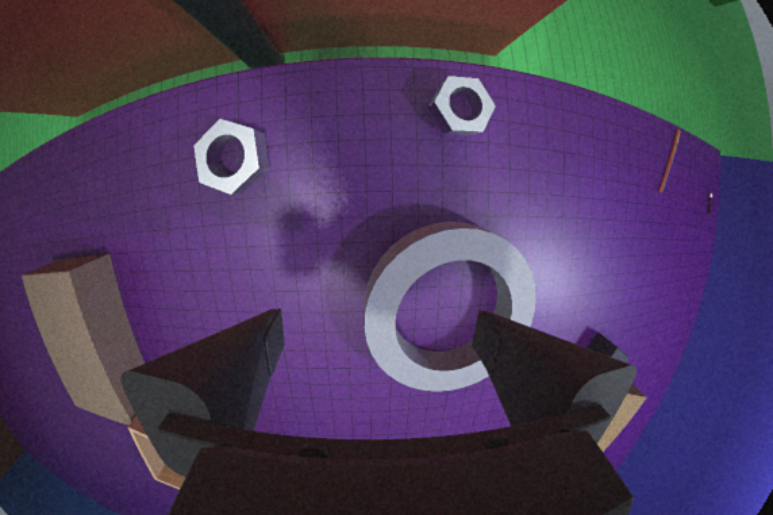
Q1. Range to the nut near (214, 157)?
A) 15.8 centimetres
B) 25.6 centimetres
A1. A) 15.8 centimetres

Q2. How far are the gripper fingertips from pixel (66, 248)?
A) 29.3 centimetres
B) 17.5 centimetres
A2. A) 29.3 centimetres

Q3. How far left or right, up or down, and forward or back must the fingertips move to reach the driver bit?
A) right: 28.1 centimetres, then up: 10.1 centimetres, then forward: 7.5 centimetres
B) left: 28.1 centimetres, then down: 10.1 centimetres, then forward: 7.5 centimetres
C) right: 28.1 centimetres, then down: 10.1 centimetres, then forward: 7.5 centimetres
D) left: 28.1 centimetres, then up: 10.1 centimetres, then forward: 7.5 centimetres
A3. A) right: 28.1 centimetres, then up: 10.1 centimetres, then forward: 7.5 centimetres

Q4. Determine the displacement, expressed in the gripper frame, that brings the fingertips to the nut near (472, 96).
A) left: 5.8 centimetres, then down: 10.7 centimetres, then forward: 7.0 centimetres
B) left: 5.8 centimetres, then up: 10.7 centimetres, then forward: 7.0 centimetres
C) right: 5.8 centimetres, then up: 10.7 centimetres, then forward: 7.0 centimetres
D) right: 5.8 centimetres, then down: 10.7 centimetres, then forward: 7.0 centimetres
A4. C) right: 5.8 centimetres, then up: 10.7 centimetres, then forward: 7.0 centimetres

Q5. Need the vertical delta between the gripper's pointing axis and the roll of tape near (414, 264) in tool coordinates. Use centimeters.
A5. Up: 1.0 centimetres

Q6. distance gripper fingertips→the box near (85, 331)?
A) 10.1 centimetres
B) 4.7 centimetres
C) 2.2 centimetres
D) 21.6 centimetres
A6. D) 21.6 centimetres

